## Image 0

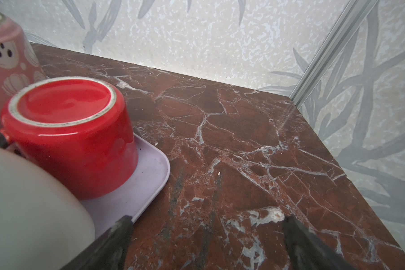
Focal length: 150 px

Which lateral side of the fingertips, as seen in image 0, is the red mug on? Left
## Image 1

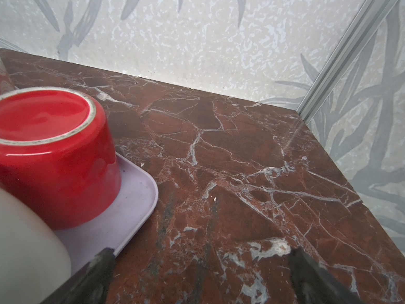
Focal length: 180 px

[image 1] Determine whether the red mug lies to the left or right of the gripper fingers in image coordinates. Left
